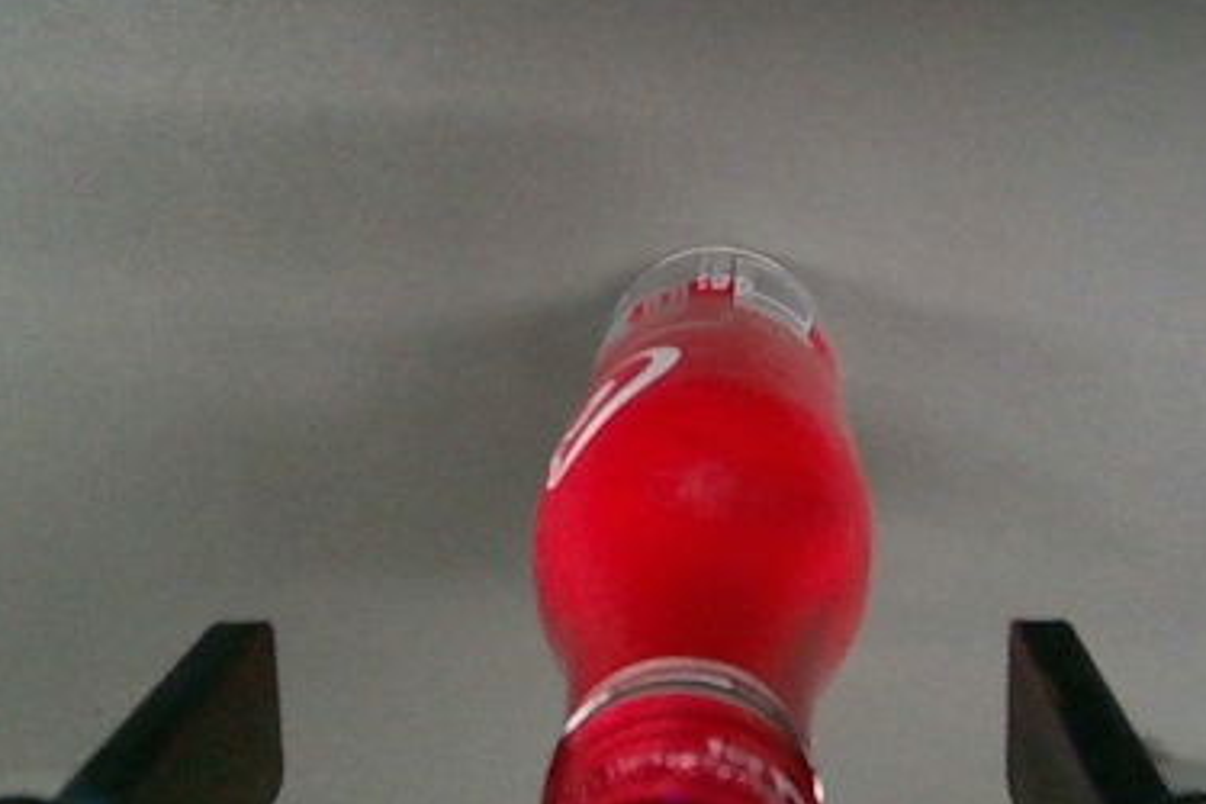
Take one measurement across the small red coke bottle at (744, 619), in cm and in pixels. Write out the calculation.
Actual size ≈ 4.2 cm
Opposite edges: (545, 619), (860, 619)
Size in the image = 860 - 545 = 315 px
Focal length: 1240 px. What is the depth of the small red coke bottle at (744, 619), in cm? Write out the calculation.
Distance from the camera = focal length * actual size / size in the image = 1240 * 4.2 / 315 = 16.5 cm
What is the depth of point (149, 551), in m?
0.30
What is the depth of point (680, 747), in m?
0.12
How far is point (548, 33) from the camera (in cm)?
28.0
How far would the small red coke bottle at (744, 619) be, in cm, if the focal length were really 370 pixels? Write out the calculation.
Distance from the camera = focal length * actual size / size in the image = 370 * 4.2 / 315 = 4.9 cm
